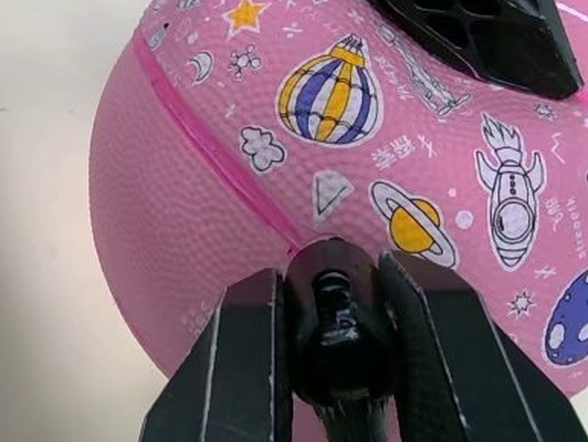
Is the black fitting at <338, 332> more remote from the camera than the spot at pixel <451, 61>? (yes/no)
No
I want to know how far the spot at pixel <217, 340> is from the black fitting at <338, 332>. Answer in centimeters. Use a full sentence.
The distance from the spot at pixel <217, 340> to the black fitting at <338, 332> is 1.7 centimeters.
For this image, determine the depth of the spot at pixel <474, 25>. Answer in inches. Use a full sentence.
Relative to the camera, the spot at pixel <474, 25> sits at a depth of 4.7 inches.
